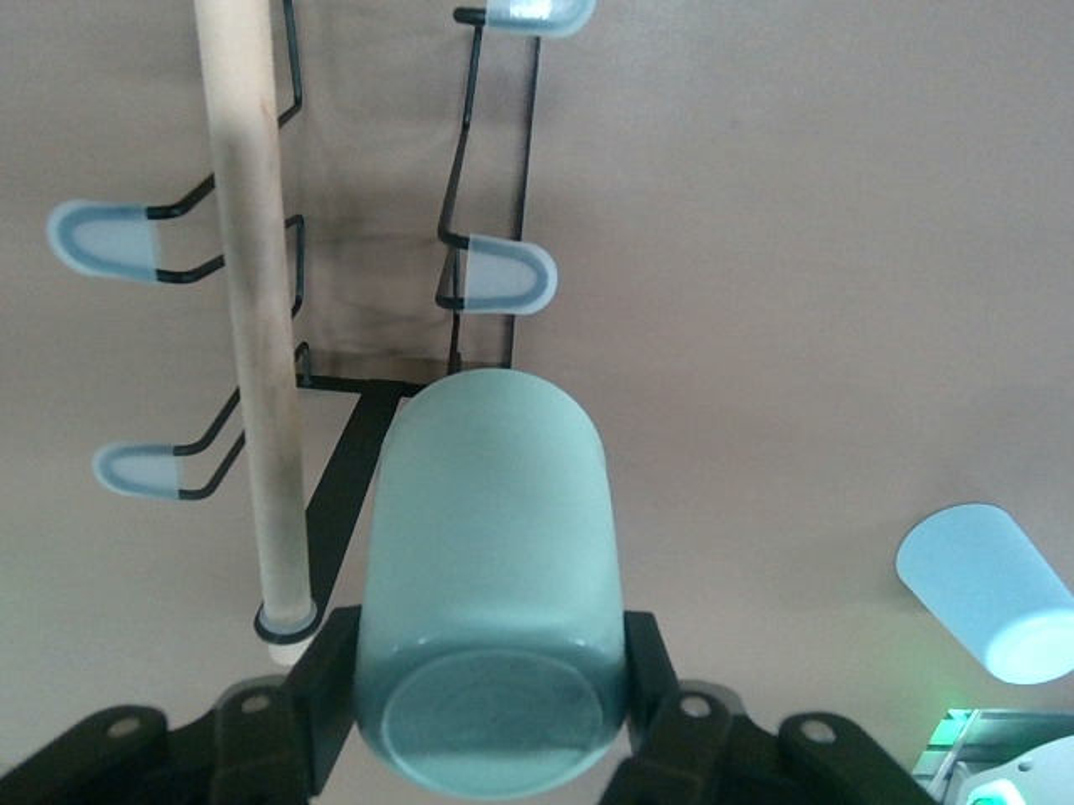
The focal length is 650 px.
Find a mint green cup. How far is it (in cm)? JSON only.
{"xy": [490, 678], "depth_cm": 12.0}
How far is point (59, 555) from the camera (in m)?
0.400
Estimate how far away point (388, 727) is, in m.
0.125
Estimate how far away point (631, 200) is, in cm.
30.9
